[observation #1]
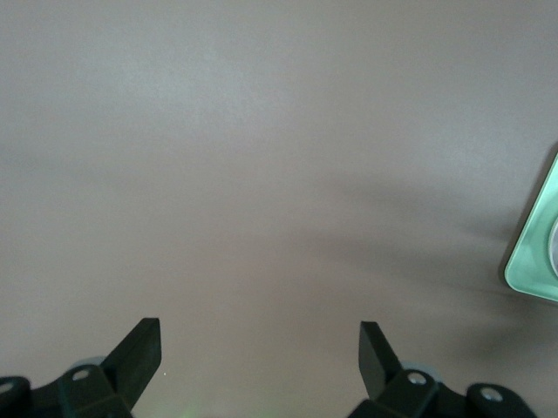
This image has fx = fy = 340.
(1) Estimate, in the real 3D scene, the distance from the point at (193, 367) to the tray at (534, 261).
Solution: 0.637 m
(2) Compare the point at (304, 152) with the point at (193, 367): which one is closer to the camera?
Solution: the point at (304, 152)
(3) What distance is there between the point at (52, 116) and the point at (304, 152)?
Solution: 0.417 m
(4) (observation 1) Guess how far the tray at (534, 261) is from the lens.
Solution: 0.563 m
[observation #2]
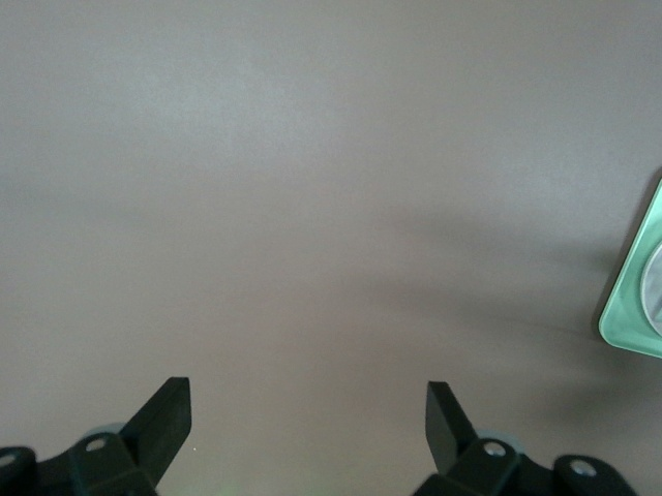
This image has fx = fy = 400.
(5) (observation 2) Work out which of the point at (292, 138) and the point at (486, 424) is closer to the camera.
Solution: the point at (292, 138)
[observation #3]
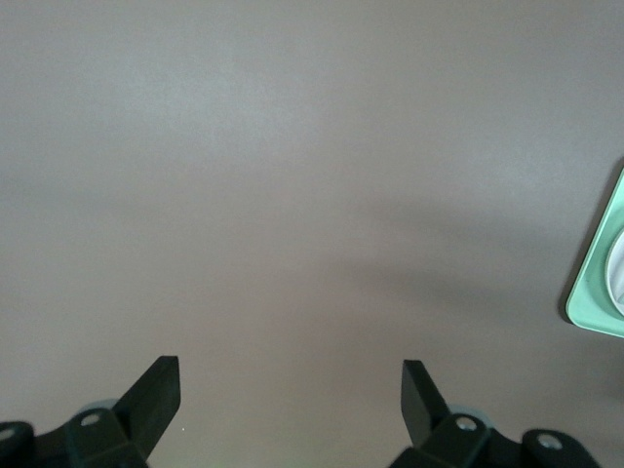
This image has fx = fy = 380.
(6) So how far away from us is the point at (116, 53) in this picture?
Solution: 0.515 m
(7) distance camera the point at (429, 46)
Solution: 0.499 m
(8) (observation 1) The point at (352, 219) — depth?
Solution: 0.567 m
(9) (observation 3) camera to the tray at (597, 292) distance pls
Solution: 0.555 m
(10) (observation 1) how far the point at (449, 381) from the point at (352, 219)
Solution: 0.369 m
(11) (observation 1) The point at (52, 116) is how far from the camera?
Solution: 0.549 m
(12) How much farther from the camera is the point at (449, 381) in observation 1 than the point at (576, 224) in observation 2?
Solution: 0.085 m
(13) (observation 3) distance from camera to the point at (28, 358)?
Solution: 0.623 m
